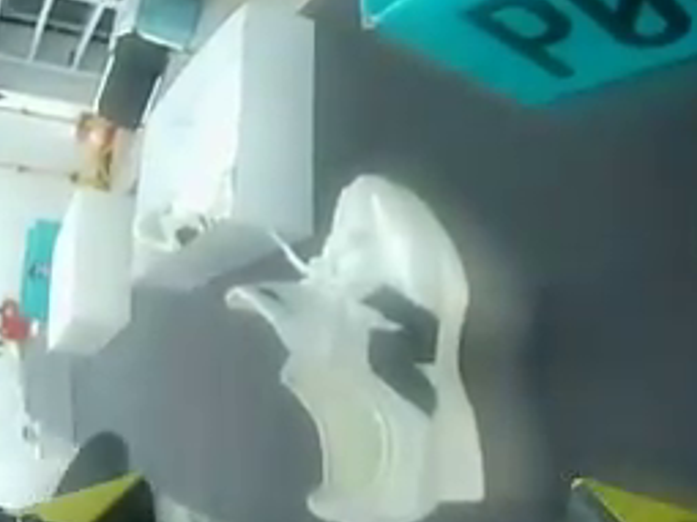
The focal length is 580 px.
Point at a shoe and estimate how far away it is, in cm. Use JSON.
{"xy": [370, 326], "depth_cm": 40.8}
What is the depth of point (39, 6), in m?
3.840
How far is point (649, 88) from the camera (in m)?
0.332
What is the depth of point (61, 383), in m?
1.956
